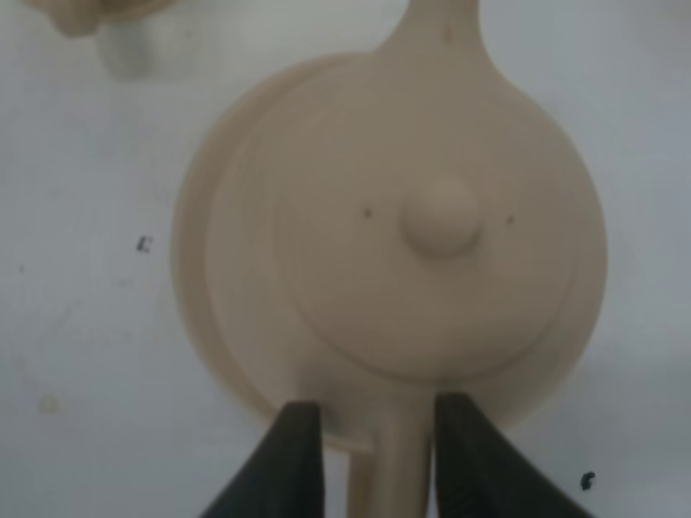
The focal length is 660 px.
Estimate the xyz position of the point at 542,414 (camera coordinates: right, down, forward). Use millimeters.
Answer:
(57, 46, 195)

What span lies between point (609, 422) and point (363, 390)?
4.30 inches

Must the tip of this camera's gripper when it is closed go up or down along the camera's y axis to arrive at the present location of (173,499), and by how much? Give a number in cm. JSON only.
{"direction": "down", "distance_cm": 3.5}

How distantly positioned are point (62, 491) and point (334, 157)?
4.82 inches

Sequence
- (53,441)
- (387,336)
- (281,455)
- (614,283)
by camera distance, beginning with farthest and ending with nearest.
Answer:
1. (614,283)
2. (53,441)
3. (387,336)
4. (281,455)

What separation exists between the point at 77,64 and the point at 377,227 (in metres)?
0.119

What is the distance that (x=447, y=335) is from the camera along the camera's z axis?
120 millimetres

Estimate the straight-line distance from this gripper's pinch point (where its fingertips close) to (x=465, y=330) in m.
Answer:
0.026

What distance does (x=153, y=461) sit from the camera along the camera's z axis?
0.181m

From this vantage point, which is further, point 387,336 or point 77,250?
point 77,250

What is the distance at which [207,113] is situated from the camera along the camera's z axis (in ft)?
0.630

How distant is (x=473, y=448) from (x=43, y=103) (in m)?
0.156

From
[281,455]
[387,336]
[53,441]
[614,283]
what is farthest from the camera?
[614,283]

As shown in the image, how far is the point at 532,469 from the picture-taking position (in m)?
0.090

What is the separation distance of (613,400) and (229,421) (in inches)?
4.46

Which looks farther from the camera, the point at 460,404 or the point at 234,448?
the point at 234,448

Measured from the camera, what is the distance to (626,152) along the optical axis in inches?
8.10

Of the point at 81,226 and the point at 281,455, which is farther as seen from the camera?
the point at 81,226

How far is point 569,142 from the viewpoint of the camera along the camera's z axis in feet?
0.661

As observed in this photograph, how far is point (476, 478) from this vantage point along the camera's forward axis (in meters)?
0.088

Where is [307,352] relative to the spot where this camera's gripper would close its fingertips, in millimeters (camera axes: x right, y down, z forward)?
(-10, -13, 3)

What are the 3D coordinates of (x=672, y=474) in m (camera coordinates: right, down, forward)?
(0.097, 0.064, 0.198)

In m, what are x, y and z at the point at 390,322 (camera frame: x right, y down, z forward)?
(0.008, 0.011, 0.120)

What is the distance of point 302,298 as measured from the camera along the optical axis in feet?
0.401

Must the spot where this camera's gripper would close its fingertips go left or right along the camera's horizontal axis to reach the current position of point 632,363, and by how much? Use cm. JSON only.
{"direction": "right", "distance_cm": 8.3}

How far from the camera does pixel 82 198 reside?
0.186 meters

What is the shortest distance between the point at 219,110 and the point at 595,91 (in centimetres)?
11.6
